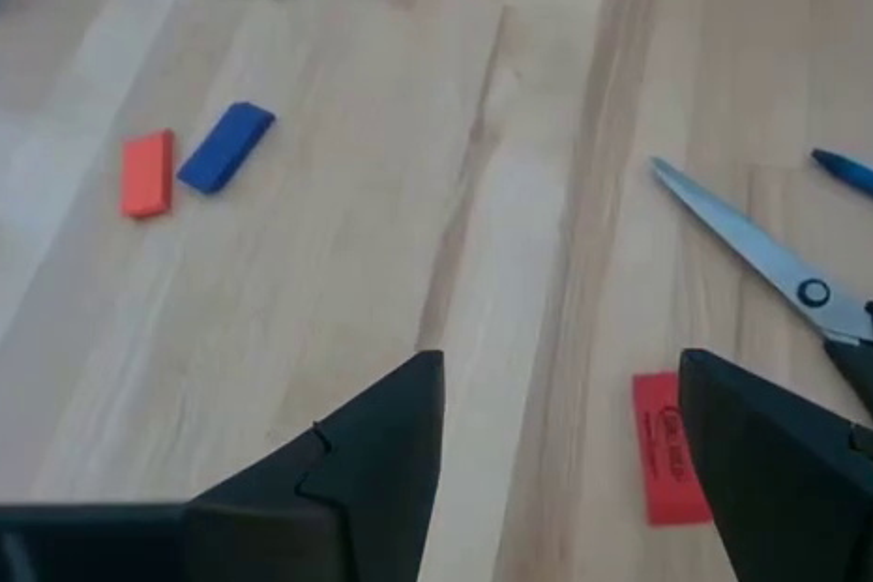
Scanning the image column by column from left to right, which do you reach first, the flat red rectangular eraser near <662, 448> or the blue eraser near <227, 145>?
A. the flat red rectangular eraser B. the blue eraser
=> B.
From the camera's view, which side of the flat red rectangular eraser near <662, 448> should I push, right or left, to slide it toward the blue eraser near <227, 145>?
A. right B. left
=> A.
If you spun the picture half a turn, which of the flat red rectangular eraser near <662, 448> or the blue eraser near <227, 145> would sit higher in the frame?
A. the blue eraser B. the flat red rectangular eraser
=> B.
